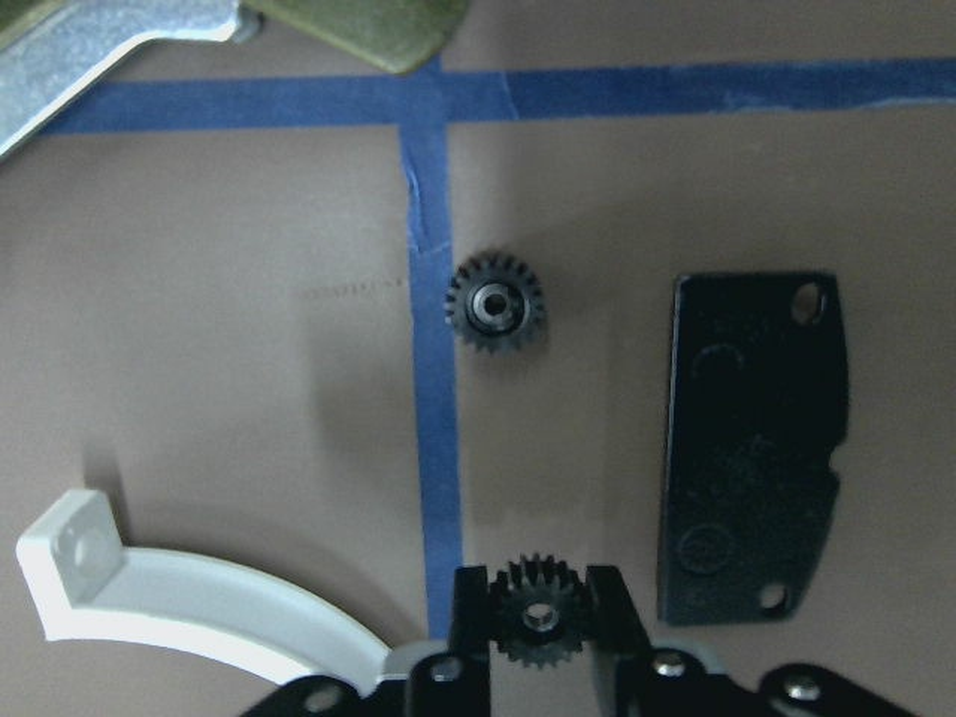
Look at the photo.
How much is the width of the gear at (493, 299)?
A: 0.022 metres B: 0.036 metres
A
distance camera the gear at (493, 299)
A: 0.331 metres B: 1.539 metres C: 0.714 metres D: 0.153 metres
D
